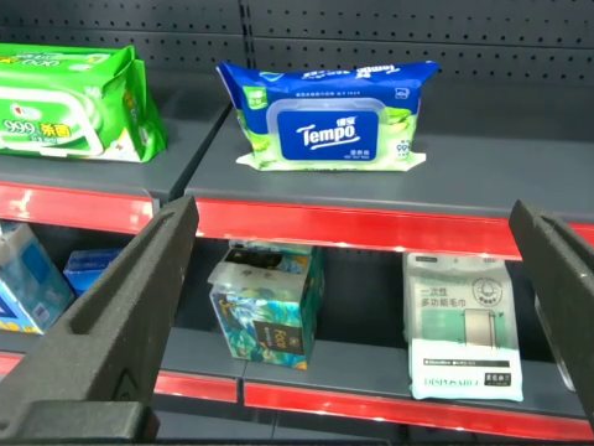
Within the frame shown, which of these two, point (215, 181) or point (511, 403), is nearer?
point (215, 181)

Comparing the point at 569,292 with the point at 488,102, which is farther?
the point at 488,102

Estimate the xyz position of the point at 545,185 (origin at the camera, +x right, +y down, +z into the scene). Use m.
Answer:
(0.252, -0.038, 0.394)

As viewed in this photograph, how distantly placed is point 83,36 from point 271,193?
45.8 centimetres

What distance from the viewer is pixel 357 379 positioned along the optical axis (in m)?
0.654

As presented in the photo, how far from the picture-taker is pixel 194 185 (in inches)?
16.51

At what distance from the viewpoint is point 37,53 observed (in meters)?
0.426

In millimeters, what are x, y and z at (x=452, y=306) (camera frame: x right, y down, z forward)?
(253, 137, 643)

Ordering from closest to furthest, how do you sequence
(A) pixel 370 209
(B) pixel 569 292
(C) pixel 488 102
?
(B) pixel 569 292 < (A) pixel 370 209 < (C) pixel 488 102

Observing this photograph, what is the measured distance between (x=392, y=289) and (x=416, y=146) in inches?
15.46

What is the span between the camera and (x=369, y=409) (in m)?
0.638

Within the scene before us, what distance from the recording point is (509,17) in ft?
1.697

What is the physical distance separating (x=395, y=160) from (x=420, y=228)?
7.7 cm

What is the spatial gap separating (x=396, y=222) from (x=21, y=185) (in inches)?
15.27

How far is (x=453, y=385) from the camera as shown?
0.604 metres

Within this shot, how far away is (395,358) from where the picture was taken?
0.682 metres

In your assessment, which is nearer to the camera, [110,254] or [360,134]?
[360,134]

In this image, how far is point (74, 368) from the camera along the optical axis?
0.252ft

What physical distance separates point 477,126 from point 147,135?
38.2 centimetres

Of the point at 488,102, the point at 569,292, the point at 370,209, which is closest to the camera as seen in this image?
the point at 569,292

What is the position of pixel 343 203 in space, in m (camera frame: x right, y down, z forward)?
(0.045, -0.018, 0.388)

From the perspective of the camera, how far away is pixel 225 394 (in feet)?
2.220

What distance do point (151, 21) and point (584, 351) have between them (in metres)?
0.673
